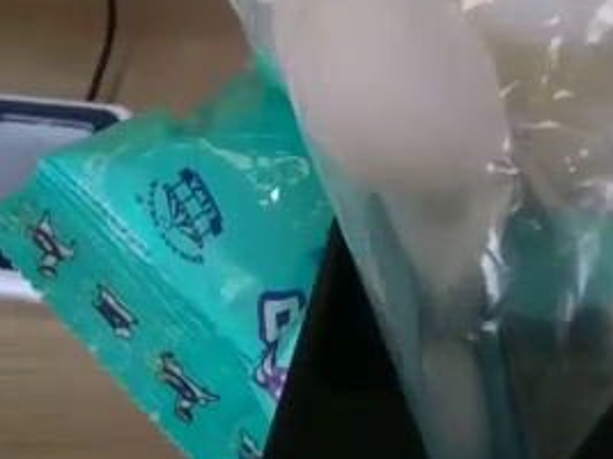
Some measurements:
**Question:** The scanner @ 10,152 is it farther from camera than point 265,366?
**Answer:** yes

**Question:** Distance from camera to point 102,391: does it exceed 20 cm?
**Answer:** yes

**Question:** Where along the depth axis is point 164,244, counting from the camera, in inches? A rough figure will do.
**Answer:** about 5 in

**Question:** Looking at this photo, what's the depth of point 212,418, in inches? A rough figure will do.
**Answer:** about 5 in

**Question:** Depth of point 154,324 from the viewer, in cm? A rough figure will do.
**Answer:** about 14 cm

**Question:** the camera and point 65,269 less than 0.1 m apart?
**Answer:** no

